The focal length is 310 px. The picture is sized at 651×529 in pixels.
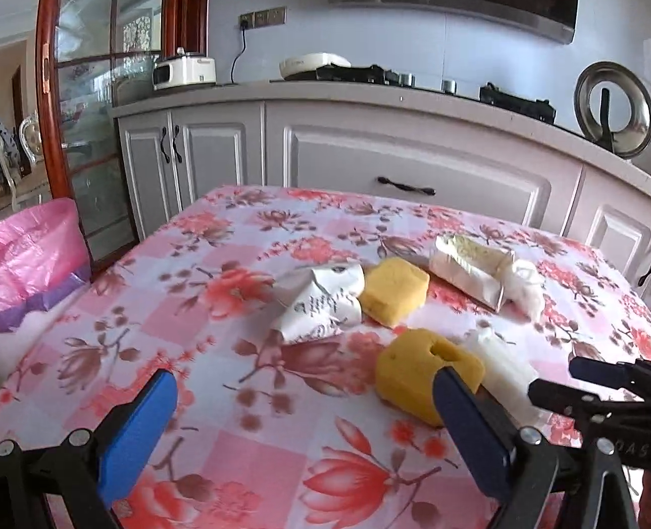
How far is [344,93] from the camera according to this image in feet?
1.883

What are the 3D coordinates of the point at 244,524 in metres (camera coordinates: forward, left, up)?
(0.115, 0.040, -0.134)

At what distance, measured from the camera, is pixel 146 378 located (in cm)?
18.9

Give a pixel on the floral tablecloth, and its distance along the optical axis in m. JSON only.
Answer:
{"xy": [226, 456], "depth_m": 0.150}

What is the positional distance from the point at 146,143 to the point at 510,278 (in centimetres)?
114.4

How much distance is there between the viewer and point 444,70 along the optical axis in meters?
0.906

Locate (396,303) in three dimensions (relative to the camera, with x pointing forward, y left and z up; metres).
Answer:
(0.239, -0.056, -0.030)

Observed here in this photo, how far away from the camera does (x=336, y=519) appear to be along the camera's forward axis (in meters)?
0.122

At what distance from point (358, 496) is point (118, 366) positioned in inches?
7.70

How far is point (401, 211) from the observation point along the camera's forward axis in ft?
1.570

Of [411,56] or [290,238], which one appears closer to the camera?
[290,238]

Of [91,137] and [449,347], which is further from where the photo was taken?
[91,137]

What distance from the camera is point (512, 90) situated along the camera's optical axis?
0.825 metres

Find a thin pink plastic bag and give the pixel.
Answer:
(10, 268)

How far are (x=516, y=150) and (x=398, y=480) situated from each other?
0.588 metres

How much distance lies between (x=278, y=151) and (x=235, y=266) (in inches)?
19.79

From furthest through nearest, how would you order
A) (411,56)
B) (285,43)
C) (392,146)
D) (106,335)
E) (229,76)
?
(229,76)
(285,43)
(411,56)
(392,146)
(106,335)

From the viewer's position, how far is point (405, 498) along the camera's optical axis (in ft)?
0.434

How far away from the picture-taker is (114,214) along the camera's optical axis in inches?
49.21
